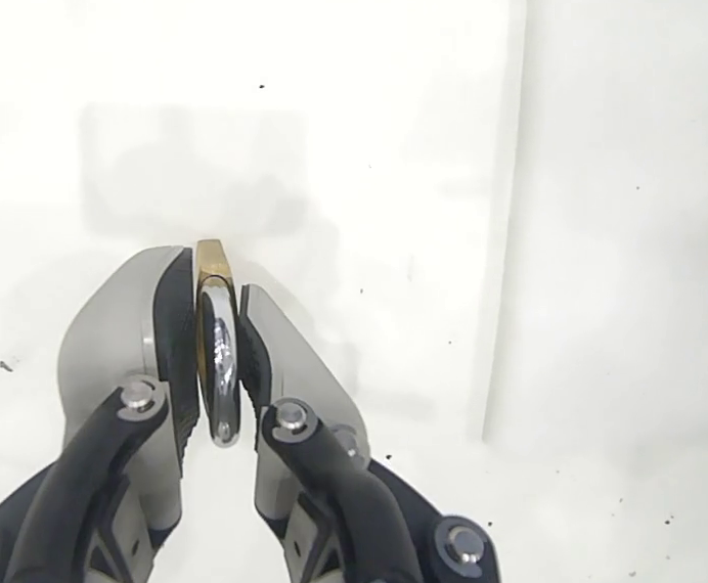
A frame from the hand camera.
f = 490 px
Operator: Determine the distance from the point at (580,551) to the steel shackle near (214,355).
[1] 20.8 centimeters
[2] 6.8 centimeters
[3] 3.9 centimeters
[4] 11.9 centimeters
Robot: [1]
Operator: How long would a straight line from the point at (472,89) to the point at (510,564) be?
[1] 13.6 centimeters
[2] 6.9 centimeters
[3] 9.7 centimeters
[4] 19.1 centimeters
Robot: [4]
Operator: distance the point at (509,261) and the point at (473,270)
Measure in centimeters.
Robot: 1.2 centimeters
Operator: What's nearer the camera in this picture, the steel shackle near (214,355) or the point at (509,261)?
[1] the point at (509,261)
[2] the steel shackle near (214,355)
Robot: [2]
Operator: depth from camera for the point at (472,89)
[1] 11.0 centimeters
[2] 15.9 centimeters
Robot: [2]
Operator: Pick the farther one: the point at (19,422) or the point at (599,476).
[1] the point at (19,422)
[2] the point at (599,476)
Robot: [2]
